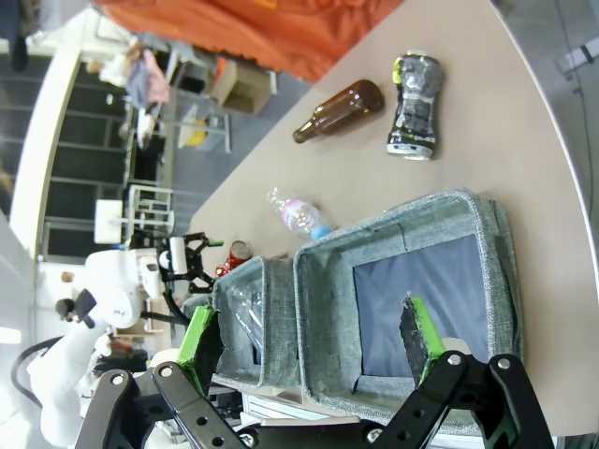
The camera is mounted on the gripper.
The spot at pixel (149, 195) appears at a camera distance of 528 cm.
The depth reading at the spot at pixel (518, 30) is 101 cm.
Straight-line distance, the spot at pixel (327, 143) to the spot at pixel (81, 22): 586 cm.
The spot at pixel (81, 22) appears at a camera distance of 393 cm.
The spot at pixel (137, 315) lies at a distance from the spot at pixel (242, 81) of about 239 cm.
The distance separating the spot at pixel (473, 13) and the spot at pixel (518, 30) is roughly 111 cm.
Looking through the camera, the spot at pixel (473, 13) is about 33 cm away.
